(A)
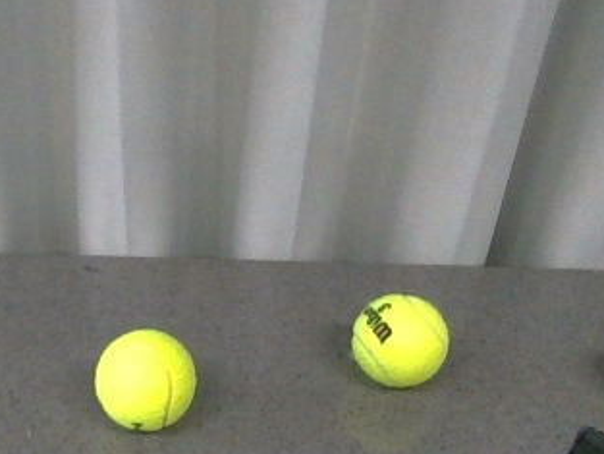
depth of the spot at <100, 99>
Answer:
25.3 inches
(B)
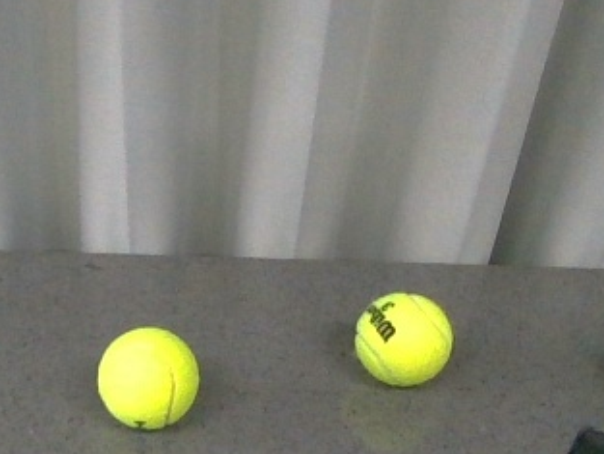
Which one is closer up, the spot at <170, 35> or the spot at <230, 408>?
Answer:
The spot at <230, 408>
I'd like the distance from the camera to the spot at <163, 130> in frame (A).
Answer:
26.5 inches
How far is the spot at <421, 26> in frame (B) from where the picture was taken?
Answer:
27.0 inches
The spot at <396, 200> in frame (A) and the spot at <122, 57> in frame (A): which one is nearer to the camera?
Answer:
The spot at <122, 57> in frame (A)
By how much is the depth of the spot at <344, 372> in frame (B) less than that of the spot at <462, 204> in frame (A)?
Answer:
5.8 inches
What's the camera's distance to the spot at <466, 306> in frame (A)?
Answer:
28.3 inches
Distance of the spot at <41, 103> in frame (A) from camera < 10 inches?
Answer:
Nope
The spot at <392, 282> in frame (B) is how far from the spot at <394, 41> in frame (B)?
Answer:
8.4 inches
